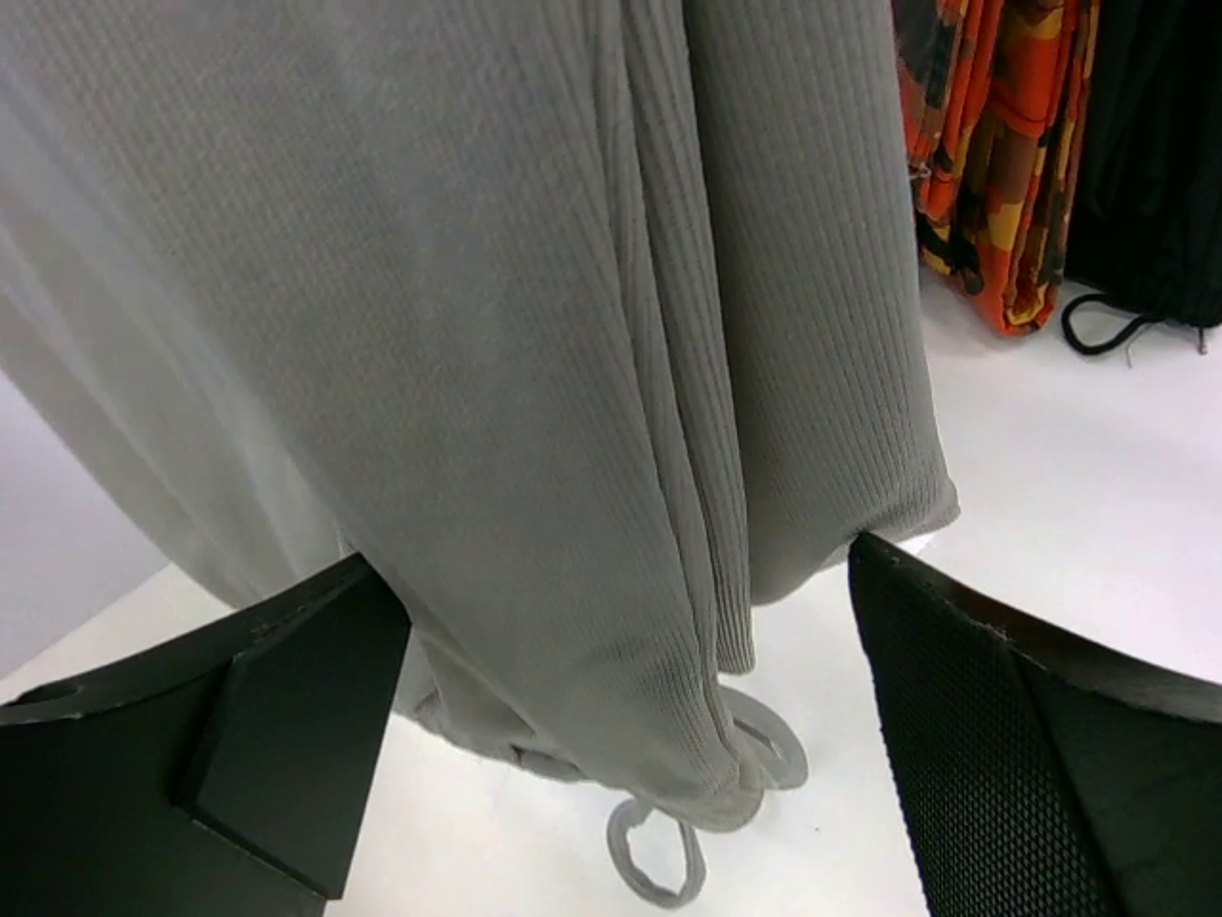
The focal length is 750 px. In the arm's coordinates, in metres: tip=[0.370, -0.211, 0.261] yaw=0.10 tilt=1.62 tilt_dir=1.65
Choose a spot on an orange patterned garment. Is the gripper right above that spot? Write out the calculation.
Orange patterned garment: at (993, 153)
Where the gripper would land: (625, 555)
Gap right in the image ≈ 0.167 m
Gap up in the image ≈ 0.289 m
Image right, in the arm's axes = (cos(yaw), sin(yaw)) = (cos(0.10), sin(0.10)) = (0.995, 0.100)
Image up, in the arm's axes = (-sin(yaw), cos(yaw)) = (-0.100, 0.995)
Move = gap right * image right + gap up * image up = 0.167 * (0.995, 0.100) + 0.289 * (-0.100, 0.995) = (0.137, 0.304) m
Target = tip + move = (0.370, -0.211) + (0.137, 0.304) = (0.507, 0.093) m
Length of the move = sqrt(0.137^2 + 0.304^2) = 0.333 m
Lined up (within 0.02 m)? 0.333 >= 0.02, so no
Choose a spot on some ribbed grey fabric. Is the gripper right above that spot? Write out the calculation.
Ribbed grey fabric: at (573, 383)
Where the gripper would land: (625, 555)
Gap right in the image ≈ 0.010 m (as if seen from straight overhead; perspective puts the point's pixel left of the landing spot)
Gap up in the image ≈ -0.013 m (as if seen from straight overhead; perspective puts the point's pixel above the landing spot)
Image right, in the arm's axes = (cos(yaw), sin(yaw)) = (cos(0.10), sin(0.10)) = (0.995, 0.100)
Image up, in the arm's axes = (-sin(yaw), cos(yaw)) = (-0.100, 0.995)
Move = gap right * image right + gap up * image up = 0.010 * (0.995, 0.100) + (-0.013) * (-0.100, 0.995) = (0.011, -0.012) m
Target = tip + move = (0.370, -0.211) + (0.011, -0.012) = (0.381, -0.223) m
Length of the move = sqrt(0.011^2 + (-0.012)^2) = 0.016 m
Lined up (within 0.02 m)? 0.016 < 0.02, so yes
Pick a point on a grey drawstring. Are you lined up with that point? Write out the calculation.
Grey drawstring: at (659, 860)
Where the gripper would land: (625, 555)
Gap right in the image ≈ -0.056 m (as if seen from straight overhead; perspective puts the point's pixel right of the landing spot)
Gap up in the image ≈ 0.007 m (as if seen from straight overhead; perspective puts the point's pixel below the landing spot)
Image right, in the arm's axes = (cos(yaw), sin(yaw)) = (cos(0.10), sin(0.10)) = (0.995, 0.100)
Image up, in the arm's axes = (-sin(yaw), cos(yaw)) = (-0.100, 0.995)
Move = gap right * image right + gap up * image up = -0.056 * (0.995, 0.100) + 0.007 * (-0.100, 0.995) = (-0.056, 0.001) m
Target = tip + move = (0.370, -0.211) + (-0.056, 0.001) = (0.314, -0.210) m
Length of the move = sqrt((-0.056)^2 + 0.001^2) = 0.056 m
Lined up (within 0.02 m)? 0.056 >= 0.02, so no
